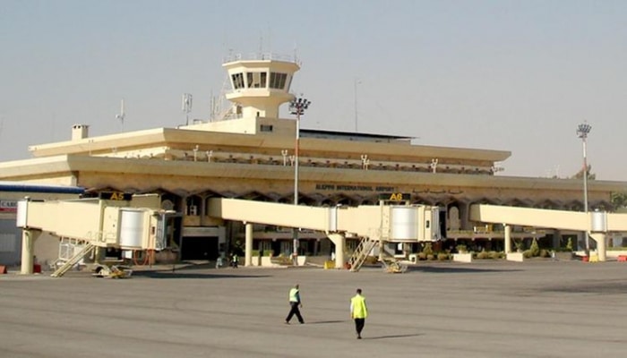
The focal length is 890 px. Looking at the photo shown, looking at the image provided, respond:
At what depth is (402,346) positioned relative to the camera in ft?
86.8

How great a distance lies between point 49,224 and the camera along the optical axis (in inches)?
2542

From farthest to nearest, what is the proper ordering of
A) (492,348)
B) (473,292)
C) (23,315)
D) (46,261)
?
(46,261) > (473,292) > (23,315) > (492,348)

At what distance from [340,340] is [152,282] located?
102 feet

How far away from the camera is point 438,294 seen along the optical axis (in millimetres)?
46906

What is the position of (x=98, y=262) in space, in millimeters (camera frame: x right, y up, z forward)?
(-15372, -5976, 63188)

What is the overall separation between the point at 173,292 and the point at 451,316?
18322 millimetres

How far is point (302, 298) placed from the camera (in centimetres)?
4438

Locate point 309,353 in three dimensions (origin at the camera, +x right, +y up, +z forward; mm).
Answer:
(-114, -4937, 25094)

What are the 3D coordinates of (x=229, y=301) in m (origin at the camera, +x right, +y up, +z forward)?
(-4.04, -5.90, 42.72)

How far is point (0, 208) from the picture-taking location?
2896 inches

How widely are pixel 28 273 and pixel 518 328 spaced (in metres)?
45.3

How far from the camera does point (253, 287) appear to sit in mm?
52031

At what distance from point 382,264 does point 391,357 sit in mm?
48850

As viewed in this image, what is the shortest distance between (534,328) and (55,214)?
140 feet

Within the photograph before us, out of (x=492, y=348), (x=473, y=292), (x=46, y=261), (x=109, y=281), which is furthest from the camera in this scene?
(x=46, y=261)

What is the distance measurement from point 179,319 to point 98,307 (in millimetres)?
6268

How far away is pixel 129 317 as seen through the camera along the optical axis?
1359 inches

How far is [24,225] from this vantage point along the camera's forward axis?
66.4m

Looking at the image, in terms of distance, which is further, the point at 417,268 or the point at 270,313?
the point at 417,268

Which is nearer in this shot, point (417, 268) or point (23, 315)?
point (23, 315)

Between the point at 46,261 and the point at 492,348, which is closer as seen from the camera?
the point at 492,348

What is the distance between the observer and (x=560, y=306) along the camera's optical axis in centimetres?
3900
